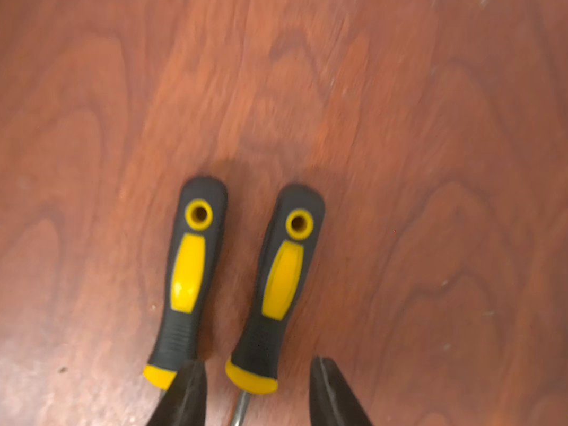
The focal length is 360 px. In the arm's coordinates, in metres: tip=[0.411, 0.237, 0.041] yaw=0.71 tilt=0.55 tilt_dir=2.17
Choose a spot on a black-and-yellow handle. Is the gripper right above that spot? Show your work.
Black-and-yellow handle: at (194, 250)
Where the gripper would land: (265, 365)
Error right in the picture ≈ -0.021 m
Error up in the picture ≈ 0.032 m
Picture right, in the arm's axes = (cos(yaw), sin(yaw)) = (cos(0.71), sin(0.71)) = (0.758, 0.652)
Picture up, in the arm's axes = (-sin(yaw), cos(yaw)) = (-0.652, 0.758)
Move = error right × picture right + error up × picture up = -0.021 × (0.758, 0.652) + 0.032 × (-0.652, 0.758) = (-0.037, 0.011) m
New position = tip + move = (0.411, 0.237) + (-0.037, 0.011) = (0.374, 0.248) m
Distance to move = √((-0.037)² + 0.011²) = 0.039 m
Lined up (within 0.02 m)? 0.039 ≥ 0.02, so no
